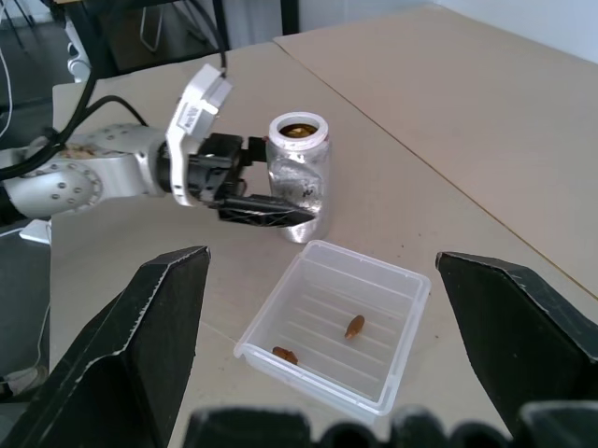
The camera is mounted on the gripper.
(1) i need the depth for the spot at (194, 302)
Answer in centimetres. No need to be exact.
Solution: 9 centimetres
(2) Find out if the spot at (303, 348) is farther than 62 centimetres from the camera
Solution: No
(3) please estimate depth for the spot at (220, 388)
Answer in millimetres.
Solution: 258 millimetres
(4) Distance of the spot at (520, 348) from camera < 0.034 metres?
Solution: No
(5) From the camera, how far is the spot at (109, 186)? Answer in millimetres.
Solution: 296 millimetres
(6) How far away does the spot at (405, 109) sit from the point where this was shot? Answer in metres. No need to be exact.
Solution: 0.51 metres
